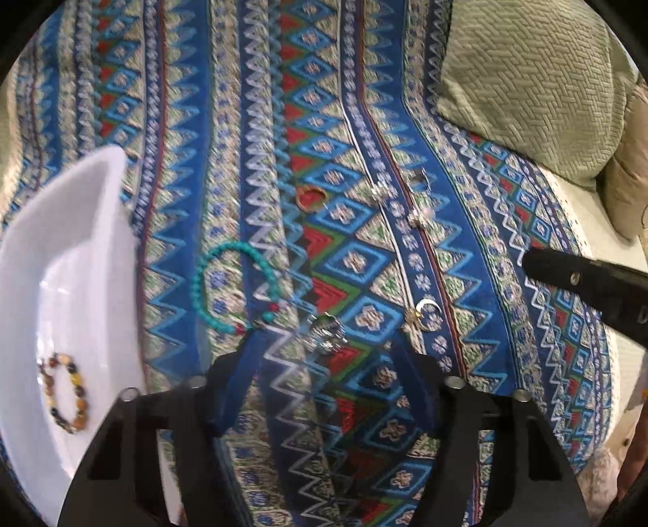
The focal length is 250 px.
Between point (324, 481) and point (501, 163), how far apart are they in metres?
0.335

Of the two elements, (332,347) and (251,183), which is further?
(251,183)

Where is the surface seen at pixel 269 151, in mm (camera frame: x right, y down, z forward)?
(-45, -101, 192)

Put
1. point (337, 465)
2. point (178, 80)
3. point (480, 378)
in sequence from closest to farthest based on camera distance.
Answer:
point (337, 465)
point (480, 378)
point (178, 80)

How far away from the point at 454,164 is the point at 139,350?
30.5cm

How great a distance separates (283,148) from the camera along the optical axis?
0.637ft

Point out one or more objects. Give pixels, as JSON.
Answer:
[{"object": "silver ring", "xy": [326, 333]}, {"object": "turquoise bead bracelet", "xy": [235, 284]}, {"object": "white tray", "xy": [81, 260]}, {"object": "brown bead bracelet", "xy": [67, 395]}]

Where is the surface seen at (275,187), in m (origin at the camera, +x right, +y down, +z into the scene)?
(-0.036, -0.062, 0.179)

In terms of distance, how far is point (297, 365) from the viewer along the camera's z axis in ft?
0.443

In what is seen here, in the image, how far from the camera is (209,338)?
139mm

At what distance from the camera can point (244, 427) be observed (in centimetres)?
12.0

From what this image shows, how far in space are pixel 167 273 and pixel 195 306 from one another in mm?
36

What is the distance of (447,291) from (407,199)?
76 millimetres

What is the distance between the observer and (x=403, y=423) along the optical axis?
0.123m

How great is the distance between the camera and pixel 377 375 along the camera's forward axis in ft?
0.442

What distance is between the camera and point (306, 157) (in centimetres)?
19.2

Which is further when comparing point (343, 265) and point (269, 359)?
point (343, 265)

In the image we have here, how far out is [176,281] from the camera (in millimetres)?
150
